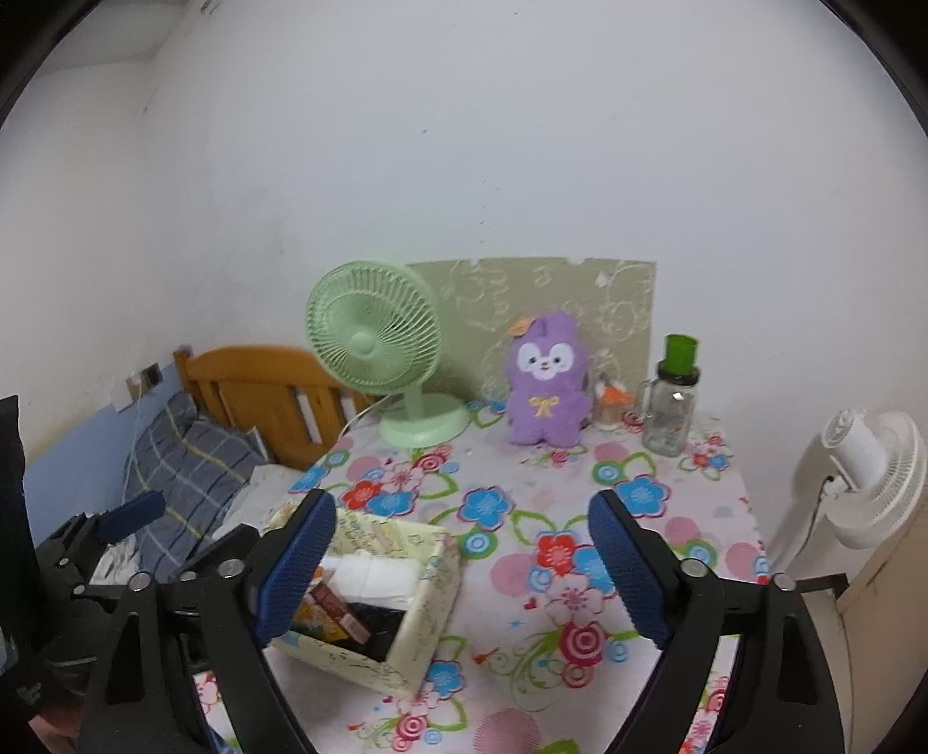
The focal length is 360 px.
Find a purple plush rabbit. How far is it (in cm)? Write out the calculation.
Pixel: (544, 383)
Edges: (508, 377), (587, 381)
Apparent size = √((587 - 508)² + (381 - 377)²) = 79 px
True size ≈ 13.3 cm
Depth = focal length · true size / apparent size = 360 · 13.3 / 79 = 60.6 cm
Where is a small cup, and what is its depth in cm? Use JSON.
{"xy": [611, 406], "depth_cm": 56.2}
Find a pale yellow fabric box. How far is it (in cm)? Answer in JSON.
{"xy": [418, 615], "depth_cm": 24.4}
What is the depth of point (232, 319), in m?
0.894
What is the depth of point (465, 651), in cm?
28.7
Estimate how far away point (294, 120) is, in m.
0.553
